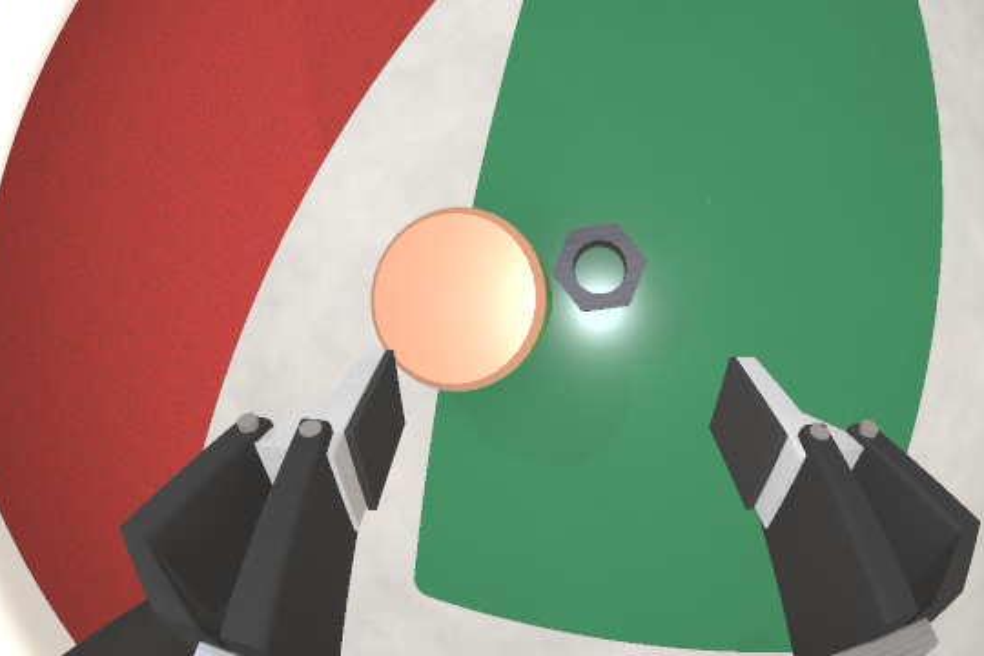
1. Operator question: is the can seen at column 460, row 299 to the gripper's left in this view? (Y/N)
Y
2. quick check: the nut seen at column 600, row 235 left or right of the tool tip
right
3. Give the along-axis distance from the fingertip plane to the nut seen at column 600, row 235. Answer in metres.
0.105
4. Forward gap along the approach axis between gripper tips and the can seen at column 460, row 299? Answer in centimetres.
8.7
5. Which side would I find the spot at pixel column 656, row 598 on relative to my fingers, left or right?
right
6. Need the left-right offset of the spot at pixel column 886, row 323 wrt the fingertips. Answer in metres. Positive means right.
+0.191
